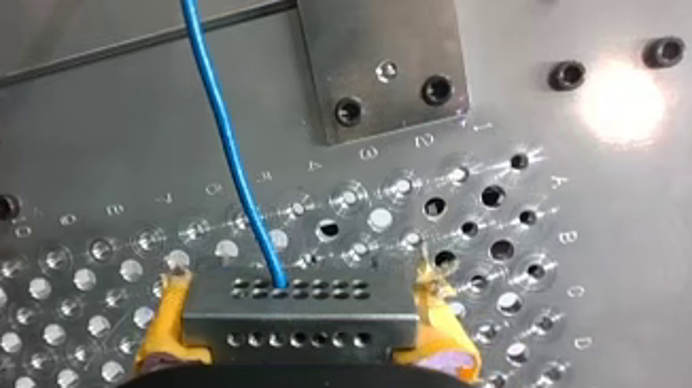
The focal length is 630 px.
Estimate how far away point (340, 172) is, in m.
0.233
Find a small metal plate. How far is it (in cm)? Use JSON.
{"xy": [376, 64], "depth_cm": 21.9}
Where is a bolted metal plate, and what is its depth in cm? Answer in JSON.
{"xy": [550, 194], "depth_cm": 22.5}
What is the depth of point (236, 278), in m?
0.126
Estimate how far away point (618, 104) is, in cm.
21.5
